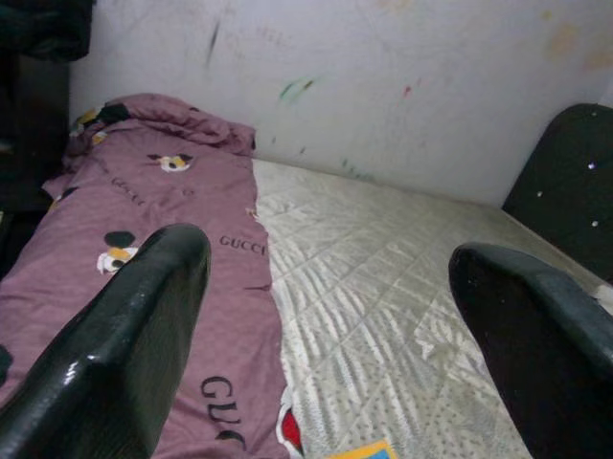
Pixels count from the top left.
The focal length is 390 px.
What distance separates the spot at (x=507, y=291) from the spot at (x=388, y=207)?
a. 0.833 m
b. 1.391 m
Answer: b. 1.391 m
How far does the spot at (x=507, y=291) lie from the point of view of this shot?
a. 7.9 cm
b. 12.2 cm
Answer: a. 7.9 cm
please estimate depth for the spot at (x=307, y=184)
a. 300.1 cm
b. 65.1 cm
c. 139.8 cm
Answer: c. 139.8 cm
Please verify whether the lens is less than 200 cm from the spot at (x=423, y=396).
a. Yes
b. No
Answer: a. Yes
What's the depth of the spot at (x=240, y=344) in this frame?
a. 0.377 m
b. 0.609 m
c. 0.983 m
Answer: b. 0.609 m
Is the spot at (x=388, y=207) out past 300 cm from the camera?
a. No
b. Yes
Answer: a. No
